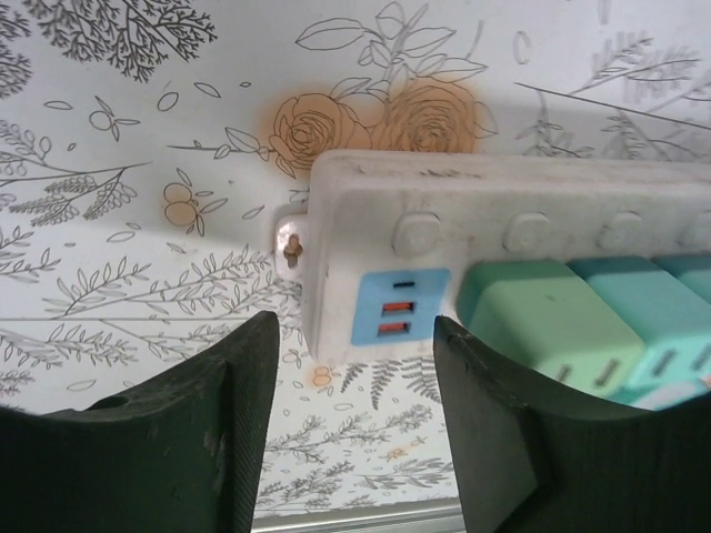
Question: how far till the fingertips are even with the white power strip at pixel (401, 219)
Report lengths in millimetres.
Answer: about 18 mm

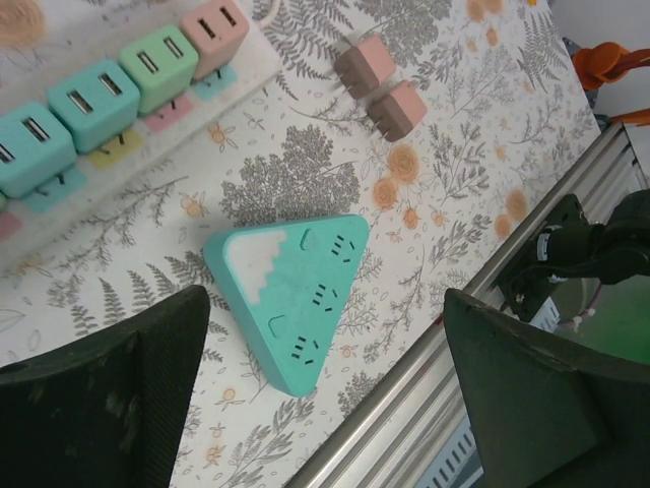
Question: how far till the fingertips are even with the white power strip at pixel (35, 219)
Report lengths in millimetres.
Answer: about 71 mm

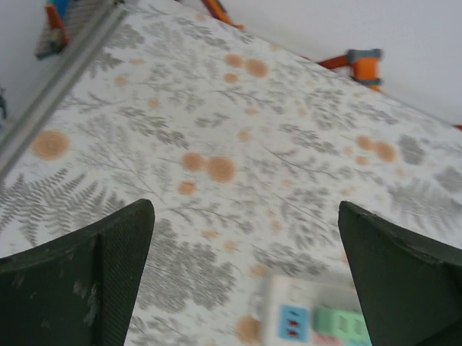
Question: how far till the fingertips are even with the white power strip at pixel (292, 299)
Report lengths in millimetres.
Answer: about 26 mm

